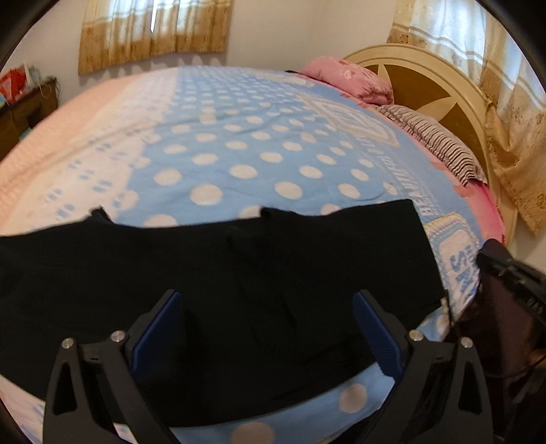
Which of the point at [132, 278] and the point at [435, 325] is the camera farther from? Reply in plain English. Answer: I think the point at [435, 325].
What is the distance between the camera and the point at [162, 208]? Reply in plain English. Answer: I'd estimate 187 mm.
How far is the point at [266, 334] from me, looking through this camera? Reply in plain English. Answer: That's 128 mm.
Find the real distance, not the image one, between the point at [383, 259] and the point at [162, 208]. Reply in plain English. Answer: Around 219 mm, point to point.
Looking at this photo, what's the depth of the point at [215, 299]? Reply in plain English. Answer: Estimated at 136 mm.
